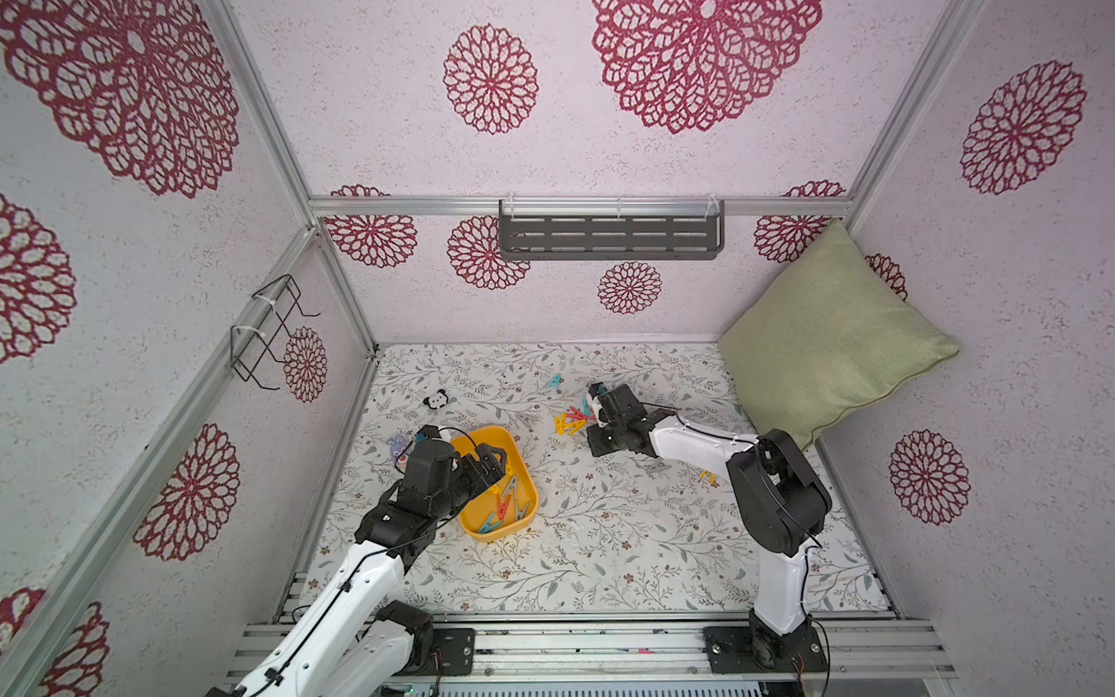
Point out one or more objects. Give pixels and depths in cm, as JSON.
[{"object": "green pillow", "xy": [832, 334], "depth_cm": 86.5}, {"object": "black white plush toy", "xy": [435, 401], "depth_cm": 109.0}]
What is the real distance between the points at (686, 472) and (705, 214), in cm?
57.7
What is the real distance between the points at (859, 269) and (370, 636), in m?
1.121
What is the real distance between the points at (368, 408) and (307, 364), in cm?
18.7
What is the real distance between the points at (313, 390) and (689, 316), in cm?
99.0
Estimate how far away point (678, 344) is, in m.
1.249
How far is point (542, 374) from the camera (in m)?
1.177
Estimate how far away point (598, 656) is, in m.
0.763
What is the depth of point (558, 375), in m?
1.173
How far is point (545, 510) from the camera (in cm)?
93.2
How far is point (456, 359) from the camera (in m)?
1.209
